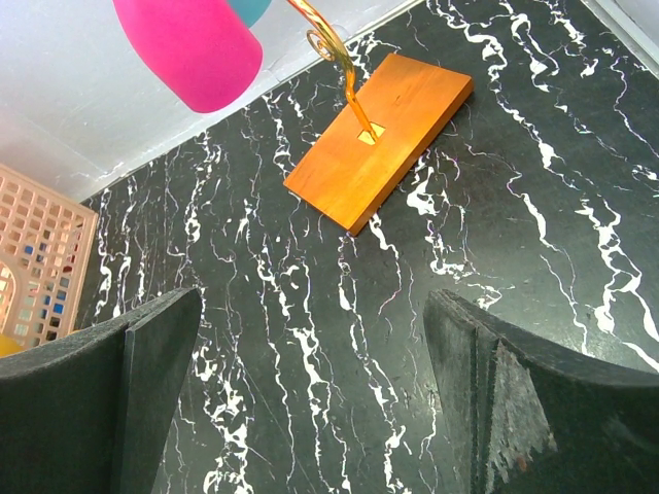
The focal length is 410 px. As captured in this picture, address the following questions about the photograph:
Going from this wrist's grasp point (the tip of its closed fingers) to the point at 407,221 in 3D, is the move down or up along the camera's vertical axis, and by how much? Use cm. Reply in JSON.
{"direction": "up", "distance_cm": 4.7}

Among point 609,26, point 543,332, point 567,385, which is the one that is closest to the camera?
point 567,385

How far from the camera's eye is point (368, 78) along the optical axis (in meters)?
0.528

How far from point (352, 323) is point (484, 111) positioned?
0.265m

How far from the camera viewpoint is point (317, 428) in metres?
0.377

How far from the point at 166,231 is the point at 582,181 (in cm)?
51.8

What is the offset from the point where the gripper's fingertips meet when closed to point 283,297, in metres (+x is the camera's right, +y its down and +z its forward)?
(-0.044, 0.036, 0.302)

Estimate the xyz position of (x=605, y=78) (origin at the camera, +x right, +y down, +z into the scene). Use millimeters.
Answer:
(266, -166, 386)

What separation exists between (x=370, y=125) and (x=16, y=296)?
1.682ft

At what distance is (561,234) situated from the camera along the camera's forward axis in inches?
13.79

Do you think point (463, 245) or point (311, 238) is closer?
point (463, 245)

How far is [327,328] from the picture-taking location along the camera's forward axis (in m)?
0.413

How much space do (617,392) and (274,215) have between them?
1.537ft

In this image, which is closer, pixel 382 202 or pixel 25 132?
pixel 382 202

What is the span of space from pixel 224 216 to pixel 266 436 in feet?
0.930

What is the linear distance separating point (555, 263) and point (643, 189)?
94mm

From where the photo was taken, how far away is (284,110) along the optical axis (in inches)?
22.66

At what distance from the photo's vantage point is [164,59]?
11.54 inches

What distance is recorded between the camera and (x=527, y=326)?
1.095ft

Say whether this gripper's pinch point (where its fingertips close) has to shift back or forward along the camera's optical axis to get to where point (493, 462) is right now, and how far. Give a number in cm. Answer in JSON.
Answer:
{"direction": "back", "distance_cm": 5.8}

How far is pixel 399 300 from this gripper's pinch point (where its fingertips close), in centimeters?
25.5

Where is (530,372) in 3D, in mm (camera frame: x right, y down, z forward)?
(38, 23, 76)

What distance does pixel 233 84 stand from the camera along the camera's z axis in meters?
0.321

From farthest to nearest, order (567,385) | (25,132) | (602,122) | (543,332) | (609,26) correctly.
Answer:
1. (25,132)
2. (609,26)
3. (602,122)
4. (543,332)
5. (567,385)

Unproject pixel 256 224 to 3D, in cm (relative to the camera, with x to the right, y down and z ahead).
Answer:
(-9.3, -3.3, 51.2)

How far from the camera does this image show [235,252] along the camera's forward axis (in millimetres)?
510

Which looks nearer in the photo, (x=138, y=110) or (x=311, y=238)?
(x=311, y=238)
